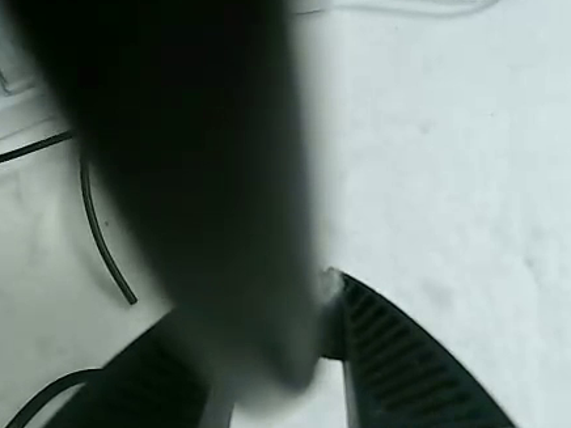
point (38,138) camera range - 10.6in
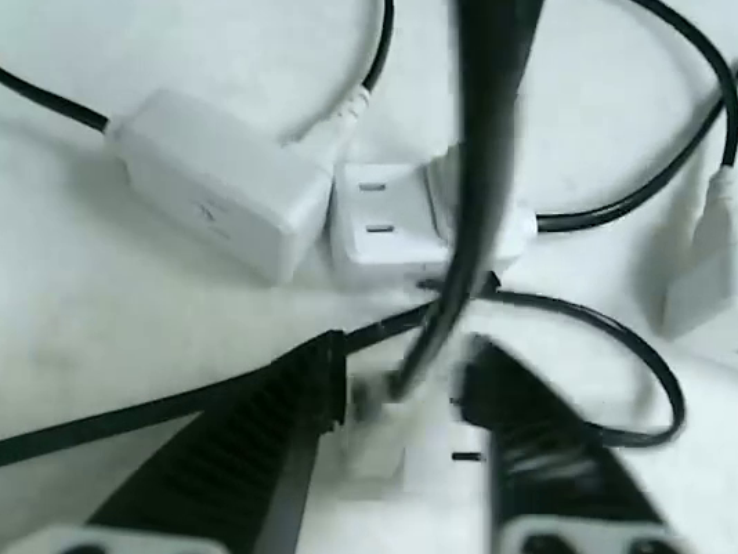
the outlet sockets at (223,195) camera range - 5.8in
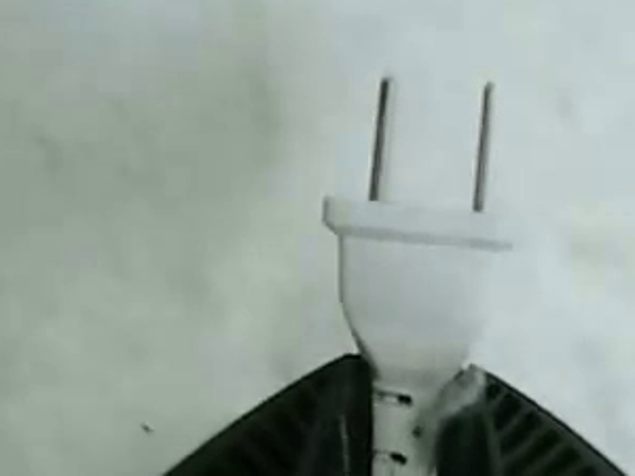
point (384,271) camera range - 5.0in
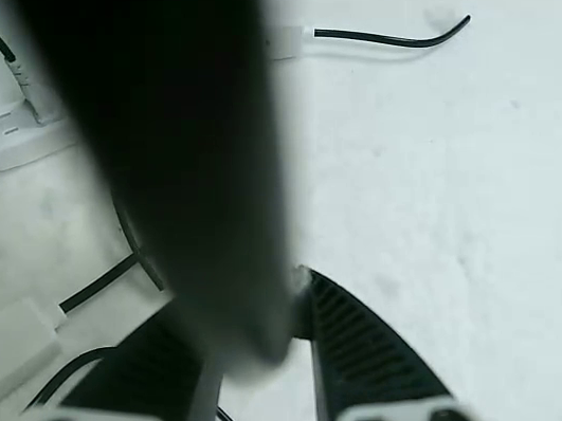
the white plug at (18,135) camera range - 10.0in
